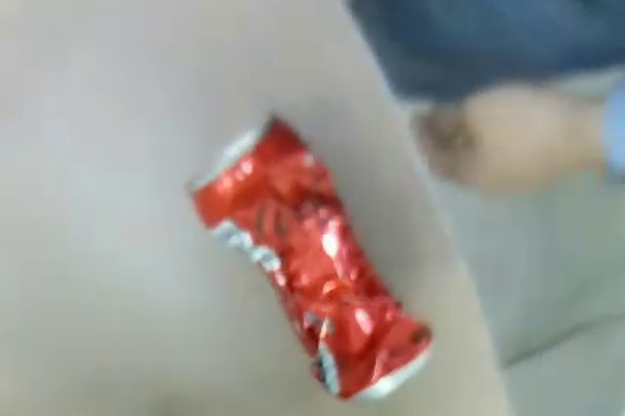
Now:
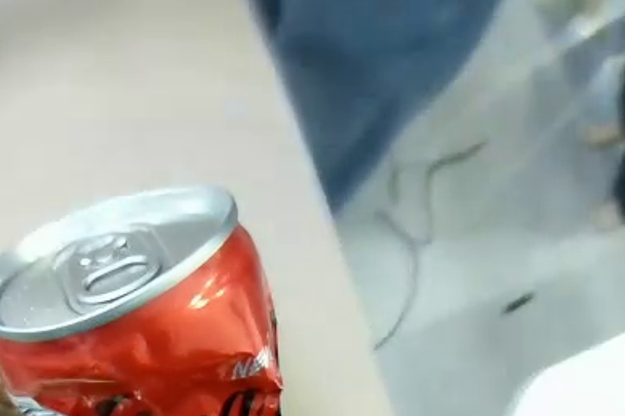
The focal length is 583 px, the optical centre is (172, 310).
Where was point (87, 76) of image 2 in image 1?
[156, 136]
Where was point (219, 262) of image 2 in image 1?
moved
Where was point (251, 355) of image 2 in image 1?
moved
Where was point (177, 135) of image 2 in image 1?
hidden
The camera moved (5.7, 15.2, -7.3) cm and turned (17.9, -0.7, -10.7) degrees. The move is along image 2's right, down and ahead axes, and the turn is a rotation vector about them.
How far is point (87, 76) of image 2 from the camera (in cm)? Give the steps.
Match in image 1: (156, 136)
Lens distortion: too large to triangulate
Depth ~ 34.7 cm
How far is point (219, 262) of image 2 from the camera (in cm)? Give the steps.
Match in image 1: it moved, so can't triangulate
Depth ~ 10.7 cm
